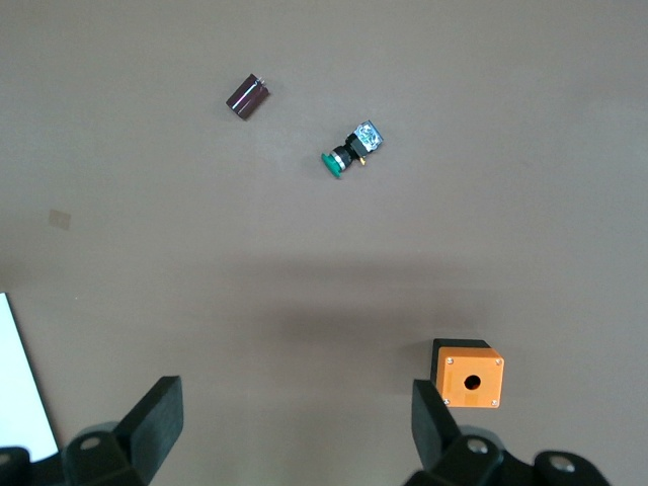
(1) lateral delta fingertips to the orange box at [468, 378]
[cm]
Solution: Right by 20.7 centimeters
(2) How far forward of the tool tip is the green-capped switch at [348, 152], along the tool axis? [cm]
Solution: 36.8 centimeters
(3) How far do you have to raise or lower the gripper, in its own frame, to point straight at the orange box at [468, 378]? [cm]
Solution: Down by 16.4 centimeters
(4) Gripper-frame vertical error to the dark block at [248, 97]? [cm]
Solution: Up by 20.8 centimeters
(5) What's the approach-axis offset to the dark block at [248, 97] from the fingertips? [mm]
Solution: 366 millimeters
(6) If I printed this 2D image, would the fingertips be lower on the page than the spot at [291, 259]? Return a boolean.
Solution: True
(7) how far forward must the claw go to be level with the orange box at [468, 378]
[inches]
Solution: 13.7 inches
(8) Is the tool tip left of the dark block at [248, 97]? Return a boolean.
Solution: False
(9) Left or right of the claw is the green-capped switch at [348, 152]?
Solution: Right
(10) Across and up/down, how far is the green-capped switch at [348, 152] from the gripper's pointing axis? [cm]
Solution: Right by 4.3 centimeters, up by 13.9 centimeters
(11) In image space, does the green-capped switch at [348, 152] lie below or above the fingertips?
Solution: Above
